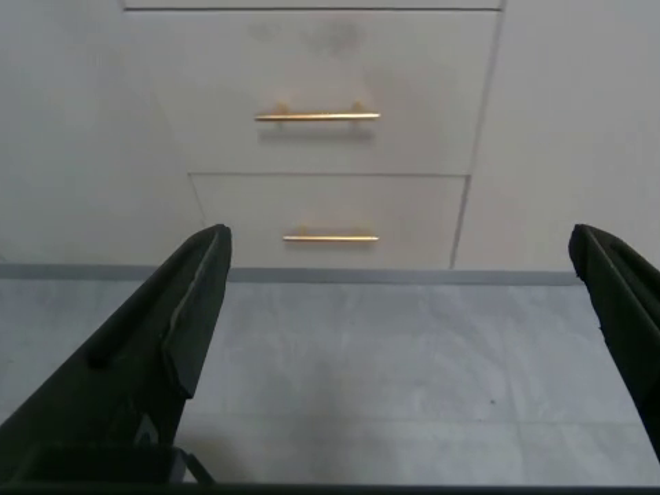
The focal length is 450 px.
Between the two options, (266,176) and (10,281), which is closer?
(266,176)

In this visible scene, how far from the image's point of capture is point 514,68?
49.7 centimetres

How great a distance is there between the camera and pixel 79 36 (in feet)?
1.71

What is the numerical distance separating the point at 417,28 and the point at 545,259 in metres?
0.49

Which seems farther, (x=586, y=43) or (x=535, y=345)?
(x=535, y=345)

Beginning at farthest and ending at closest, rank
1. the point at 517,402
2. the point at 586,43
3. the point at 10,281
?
the point at 10,281
the point at 517,402
the point at 586,43

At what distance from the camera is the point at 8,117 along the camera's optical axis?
2.029 feet

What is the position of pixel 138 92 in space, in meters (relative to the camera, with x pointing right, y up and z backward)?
(-0.235, 0.191, -0.575)

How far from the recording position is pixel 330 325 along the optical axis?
0.78 m

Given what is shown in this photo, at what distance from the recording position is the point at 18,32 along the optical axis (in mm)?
523

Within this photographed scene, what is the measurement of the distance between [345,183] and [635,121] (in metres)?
0.39

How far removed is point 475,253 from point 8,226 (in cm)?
79.6

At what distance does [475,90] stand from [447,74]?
40 millimetres

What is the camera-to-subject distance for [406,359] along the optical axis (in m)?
0.73

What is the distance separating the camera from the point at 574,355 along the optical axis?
0.69 metres

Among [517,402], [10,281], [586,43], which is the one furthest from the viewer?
[10,281]

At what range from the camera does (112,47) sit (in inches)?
20.84

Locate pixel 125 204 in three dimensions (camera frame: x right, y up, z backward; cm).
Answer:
(-31.9, 6.8, -73.8)

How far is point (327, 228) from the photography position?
0.75 m

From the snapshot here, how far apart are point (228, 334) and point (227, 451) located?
0.20 meters

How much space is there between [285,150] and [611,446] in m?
0.62

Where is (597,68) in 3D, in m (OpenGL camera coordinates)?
(0.306, 0.206, -0.486)

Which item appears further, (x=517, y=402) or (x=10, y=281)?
(x=10, y=281)
